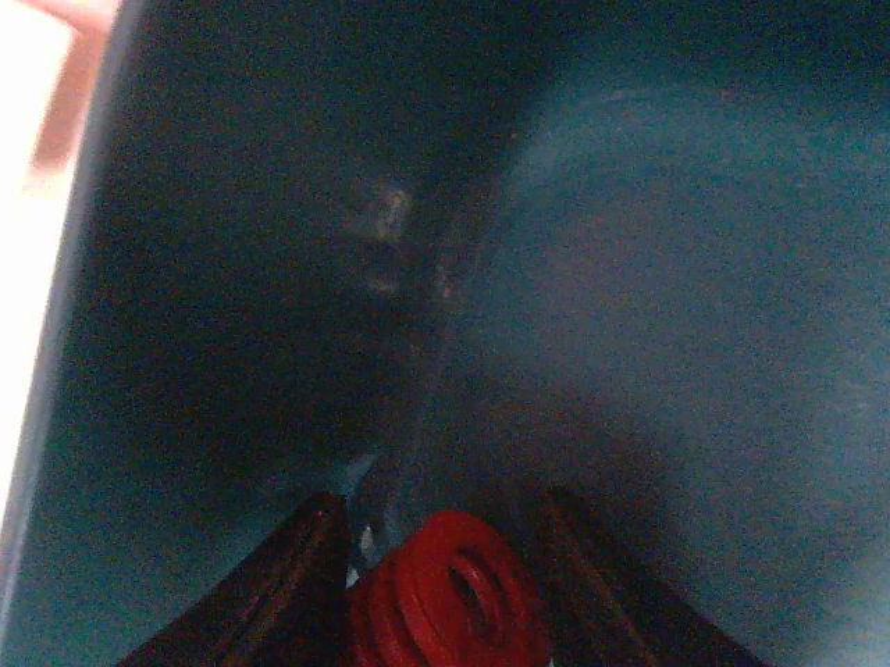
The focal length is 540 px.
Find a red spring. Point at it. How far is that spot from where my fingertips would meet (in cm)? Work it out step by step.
Where the fingertips would meet: pixel (445, 517), depth ≈ 9.6 cm
Red spring: pixel (449, 600), depth ≈ 7.8 cm
Forward = object depth − fingertip depth = 7.8 − 9.6 = -1.8 cm
Right of the fingertips ≈ 0.0 cm
Down from the fingertips ≈ 0.6 cm
Total distance = √(forward² + right² + down²) = √((-1.8)² + 0.0² + 0.6²) = 1.9 cm
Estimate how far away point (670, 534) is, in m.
0.09
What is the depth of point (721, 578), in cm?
8.3
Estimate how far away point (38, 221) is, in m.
0.09
